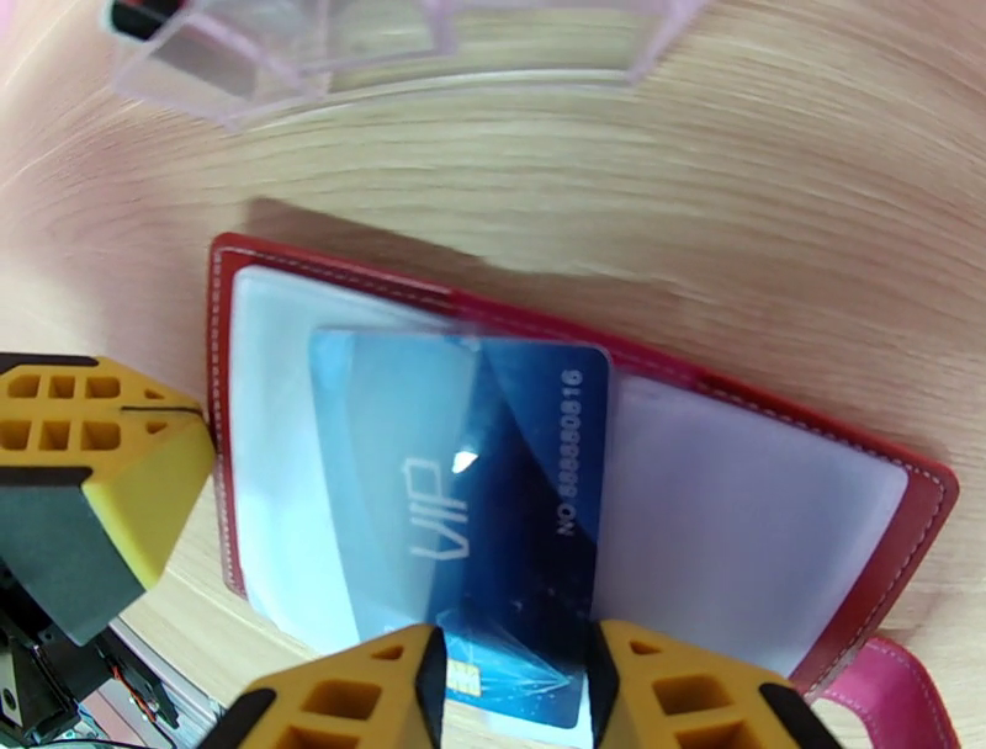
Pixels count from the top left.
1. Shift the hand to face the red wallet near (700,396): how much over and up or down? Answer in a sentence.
The gripper is lined up with the red wallet near (700,396) once it moves 2.7 centimetres to the right and 4.9 centimetres up.
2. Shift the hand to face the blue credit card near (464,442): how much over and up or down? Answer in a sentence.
The gripper is lined up with the blue credit card near (464,442) once it moves 1.0 centimetres to the left and 3.8 centimetres up.
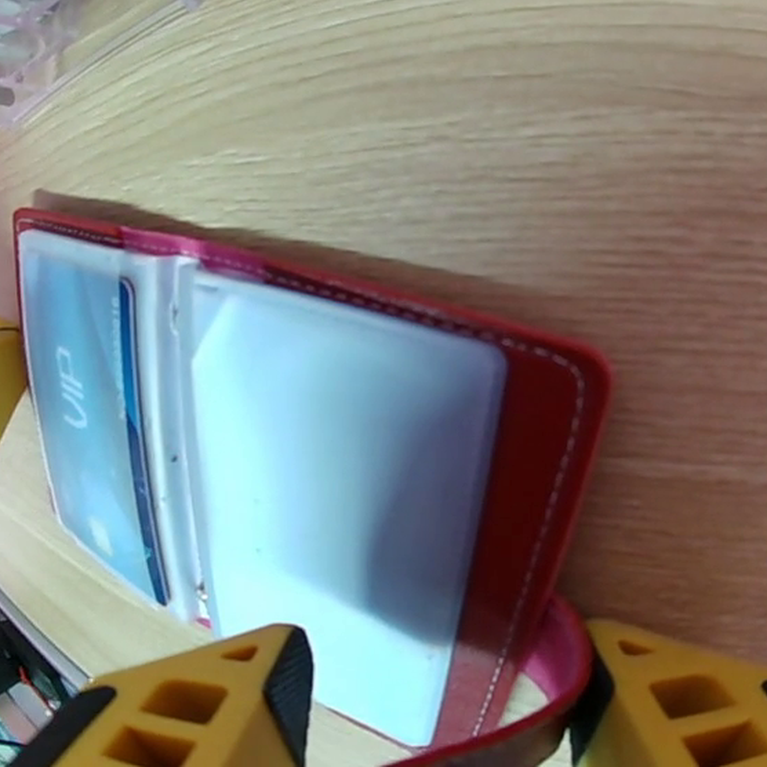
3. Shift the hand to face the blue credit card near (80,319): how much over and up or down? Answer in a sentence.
The gripper is lined up with the blue credit card near (80,319) once it moves 8.2 centimetres to the left and 4.1 centimetres up.
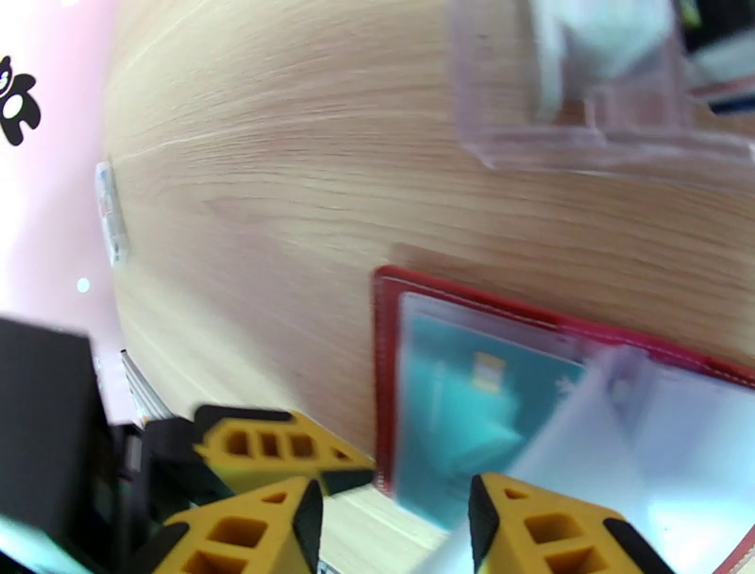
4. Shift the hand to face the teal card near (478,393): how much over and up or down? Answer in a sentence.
The gripper is lined up with the teal card near (478,393) once it moves 2.4 centimetres to the right and 0.8 centimetres up.
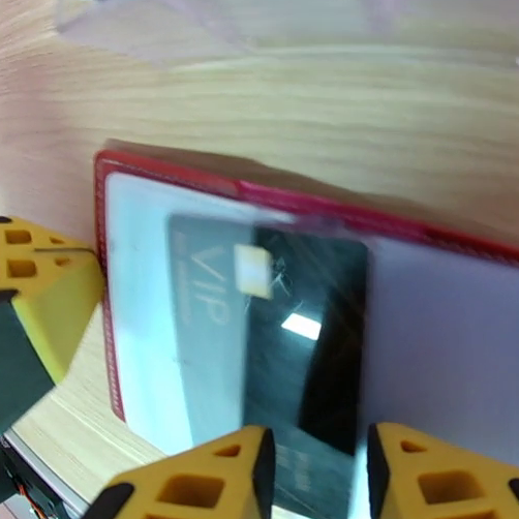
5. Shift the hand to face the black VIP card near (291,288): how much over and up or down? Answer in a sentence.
The gripper is lined up with the black VIP card near (291,288) once it moves 0.7 centimetres to the left and 2.9 centimetres up.
